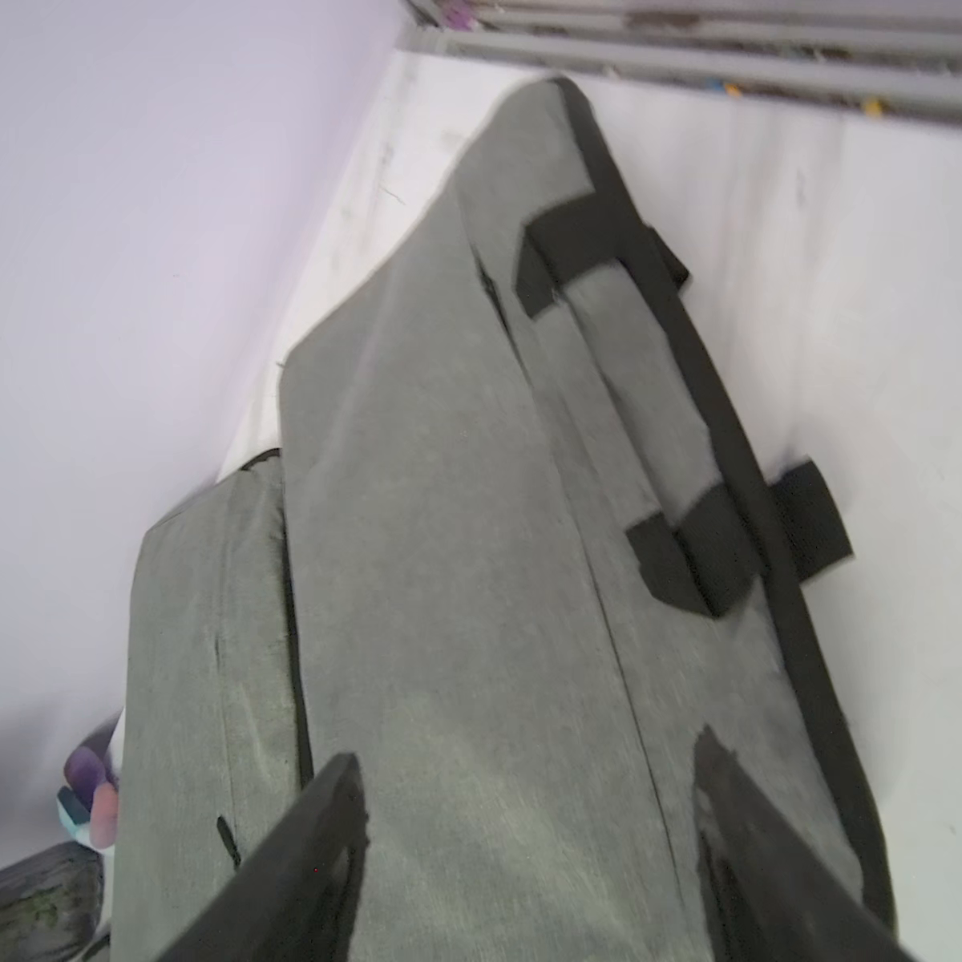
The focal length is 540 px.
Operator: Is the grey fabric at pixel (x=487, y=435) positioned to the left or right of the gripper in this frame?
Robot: left
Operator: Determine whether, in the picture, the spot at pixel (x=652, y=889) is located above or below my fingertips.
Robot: below
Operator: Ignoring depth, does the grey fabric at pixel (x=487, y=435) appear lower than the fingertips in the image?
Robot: no
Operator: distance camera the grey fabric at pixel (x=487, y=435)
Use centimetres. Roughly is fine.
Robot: 27
